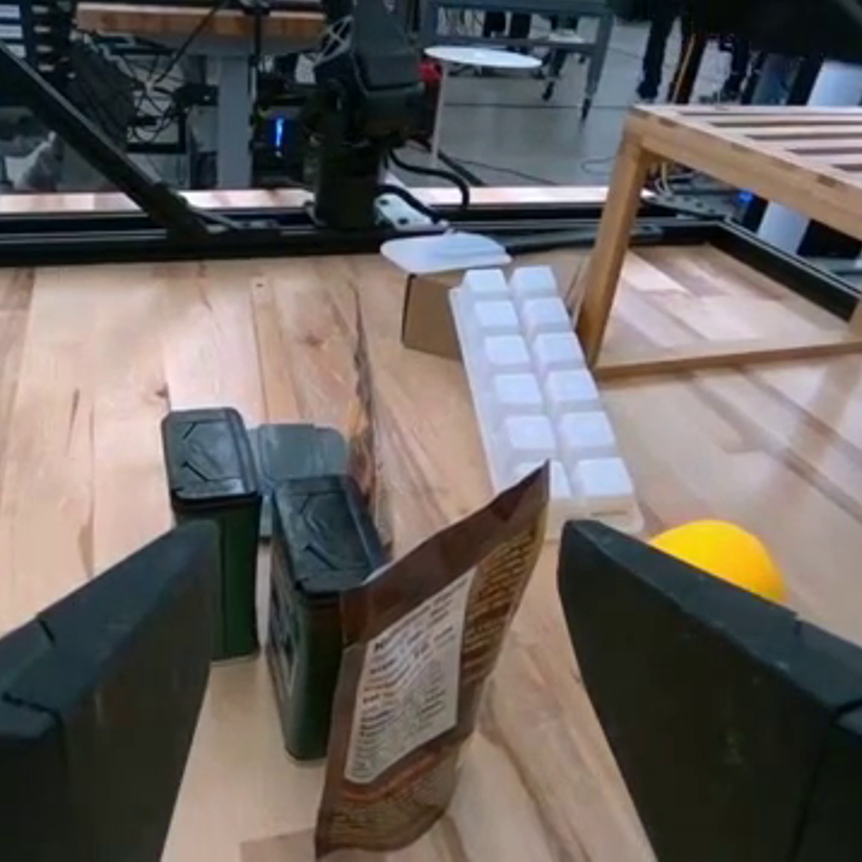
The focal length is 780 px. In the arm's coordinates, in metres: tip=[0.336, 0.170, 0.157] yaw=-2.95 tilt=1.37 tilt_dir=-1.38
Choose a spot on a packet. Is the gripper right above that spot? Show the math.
Packet: pixel (427, 617)
Where the gripper would land: below the picture
Offset right in the picture ≈ 0.015 m
Offset up in the picture ≈ 0.057 m
Picture right, in the arm's axes = (cos(yaw), sin(yaw)) = (cos(-2.95), sin(-2.95)) = (-0.982, -0.190)
Picture up, in the arm's axes = (-sin(yaw), cos(yaw)) = (0.190, -0.982)
Move = offset right * picture right + offset up * picture up = 0.015 * (-0.982, -0.190) + 0.057 * (0.190, -0.982) = (-0.004, -0.059) m
Target = tip + move = (0.336, 0.170) + (-0.004, -0.059) = (0.332, 0.111) m
Distance to move = sqrt((-0.004)^2 + (-0.059)^2) = 0.059 m
Lined up (within 0.02 m)? 0.059 >= 0.02, so no
